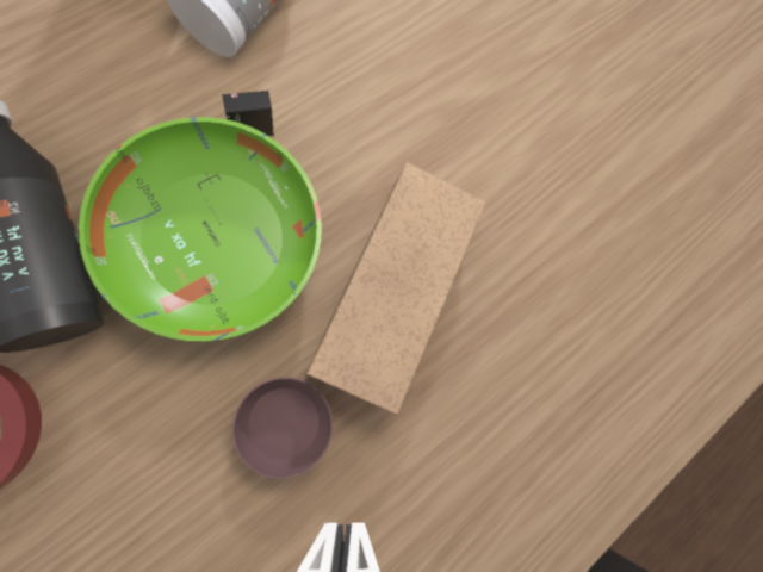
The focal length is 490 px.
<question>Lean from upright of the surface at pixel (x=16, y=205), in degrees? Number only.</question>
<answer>66</answer>
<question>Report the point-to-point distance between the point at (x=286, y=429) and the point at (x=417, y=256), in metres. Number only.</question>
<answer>0.184</answer>
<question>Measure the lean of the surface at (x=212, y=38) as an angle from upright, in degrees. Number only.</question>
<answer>0</answer>
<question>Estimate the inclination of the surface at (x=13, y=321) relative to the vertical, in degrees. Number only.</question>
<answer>78</answer>
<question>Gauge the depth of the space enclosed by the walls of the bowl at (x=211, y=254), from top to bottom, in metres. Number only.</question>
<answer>0.041</answer>
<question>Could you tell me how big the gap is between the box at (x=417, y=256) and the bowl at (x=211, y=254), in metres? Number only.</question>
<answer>0.032</answer>
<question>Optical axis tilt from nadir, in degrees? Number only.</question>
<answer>14</answer>
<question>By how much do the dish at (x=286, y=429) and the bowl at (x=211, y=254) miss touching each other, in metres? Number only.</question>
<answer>0.042</answer>
